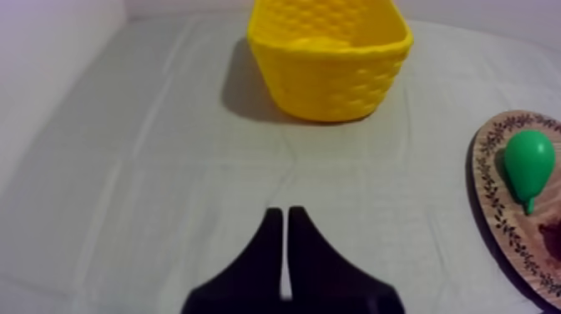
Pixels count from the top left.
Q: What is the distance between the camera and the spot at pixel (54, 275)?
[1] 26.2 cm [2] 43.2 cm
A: 1
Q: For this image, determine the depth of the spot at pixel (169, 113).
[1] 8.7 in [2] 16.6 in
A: 2
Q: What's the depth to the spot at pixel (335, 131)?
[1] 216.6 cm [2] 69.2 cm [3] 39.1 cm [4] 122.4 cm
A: 3
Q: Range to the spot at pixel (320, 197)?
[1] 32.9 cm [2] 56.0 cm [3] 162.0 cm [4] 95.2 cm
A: 1
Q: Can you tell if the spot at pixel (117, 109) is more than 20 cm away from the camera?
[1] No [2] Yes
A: 2
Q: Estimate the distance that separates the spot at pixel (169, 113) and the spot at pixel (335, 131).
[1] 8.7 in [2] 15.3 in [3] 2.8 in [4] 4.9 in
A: 1
